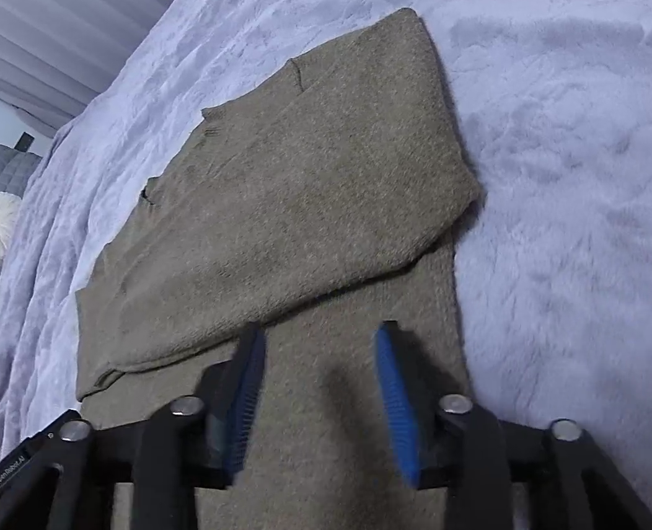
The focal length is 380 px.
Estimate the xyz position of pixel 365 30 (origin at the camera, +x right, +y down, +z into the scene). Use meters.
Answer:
(0.027, -0.154, 0.217)

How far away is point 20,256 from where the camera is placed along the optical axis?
0.910m

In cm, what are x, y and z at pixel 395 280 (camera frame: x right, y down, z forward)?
(2.6, 0.6, 14.1)

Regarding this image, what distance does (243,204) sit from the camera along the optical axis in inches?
9.03

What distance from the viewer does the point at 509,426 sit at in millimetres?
77

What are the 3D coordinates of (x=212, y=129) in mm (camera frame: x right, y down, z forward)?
(-101, -119, 312)

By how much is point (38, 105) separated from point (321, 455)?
8.181 feet

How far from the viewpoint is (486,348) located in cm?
10.9

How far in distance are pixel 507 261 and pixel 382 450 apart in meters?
0.075

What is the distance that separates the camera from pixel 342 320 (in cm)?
15.0

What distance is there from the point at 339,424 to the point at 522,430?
2.80 inches

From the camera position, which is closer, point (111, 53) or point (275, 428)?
point (275, 428)

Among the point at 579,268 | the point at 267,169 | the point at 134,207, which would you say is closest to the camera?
the point at 579,268

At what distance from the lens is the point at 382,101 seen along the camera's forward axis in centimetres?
18.2

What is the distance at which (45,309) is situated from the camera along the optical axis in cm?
64.8

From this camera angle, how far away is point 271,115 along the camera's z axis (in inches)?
10.33

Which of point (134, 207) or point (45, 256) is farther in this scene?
point (45, 256)

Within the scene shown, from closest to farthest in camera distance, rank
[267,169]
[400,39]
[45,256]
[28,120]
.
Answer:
[400,39]
[267,169]
[45,256]
[28,120]

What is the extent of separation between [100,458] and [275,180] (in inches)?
7.06

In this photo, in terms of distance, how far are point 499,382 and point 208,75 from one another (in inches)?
15.57

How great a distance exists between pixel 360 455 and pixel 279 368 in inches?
2.23

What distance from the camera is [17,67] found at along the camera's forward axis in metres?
1.379

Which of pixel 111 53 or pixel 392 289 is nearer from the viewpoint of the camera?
pixel 392 289
